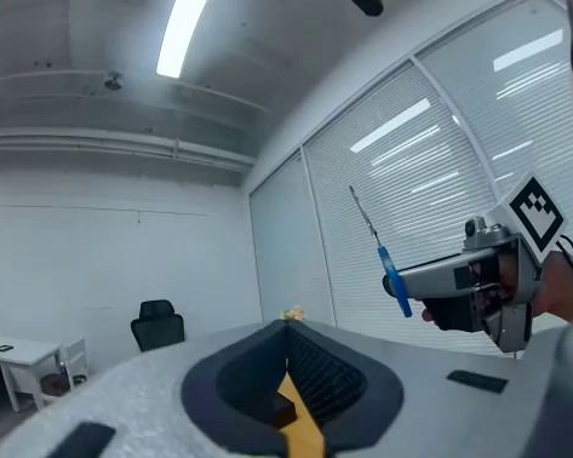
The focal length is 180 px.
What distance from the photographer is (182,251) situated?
1.998m

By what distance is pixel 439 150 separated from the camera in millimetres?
780

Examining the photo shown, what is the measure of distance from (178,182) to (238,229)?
1.044m

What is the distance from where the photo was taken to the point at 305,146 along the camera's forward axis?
1.609 m

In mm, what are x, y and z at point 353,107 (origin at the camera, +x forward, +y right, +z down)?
(1207, 510, -931)

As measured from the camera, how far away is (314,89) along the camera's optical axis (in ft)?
5.114

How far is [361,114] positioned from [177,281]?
2.410 metres

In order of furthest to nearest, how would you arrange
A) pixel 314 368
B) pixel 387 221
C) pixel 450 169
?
pixel 387 221, pixel 450 169, pixel 314 368

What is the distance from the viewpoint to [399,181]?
3.181ft

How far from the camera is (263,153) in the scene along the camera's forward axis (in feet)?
7.318

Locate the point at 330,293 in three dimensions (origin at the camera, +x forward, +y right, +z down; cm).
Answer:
(131.0, 32.9, 48.8)

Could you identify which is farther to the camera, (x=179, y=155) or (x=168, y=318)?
(x=179, y=155)

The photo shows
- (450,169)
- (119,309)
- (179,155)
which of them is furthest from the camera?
(179,155)

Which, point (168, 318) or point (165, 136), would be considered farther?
point (165, 136)

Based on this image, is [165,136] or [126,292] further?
[165,136]

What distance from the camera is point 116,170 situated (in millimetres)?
1715

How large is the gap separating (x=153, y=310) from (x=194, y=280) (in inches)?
23.09

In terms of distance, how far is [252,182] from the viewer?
241.5 cm

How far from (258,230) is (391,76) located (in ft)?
6.492

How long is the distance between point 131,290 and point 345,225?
2.196 m

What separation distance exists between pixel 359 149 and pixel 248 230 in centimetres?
168.7

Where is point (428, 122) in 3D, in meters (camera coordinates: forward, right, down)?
(0.808, 0.808, -0.607)

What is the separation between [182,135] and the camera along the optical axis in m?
2.182
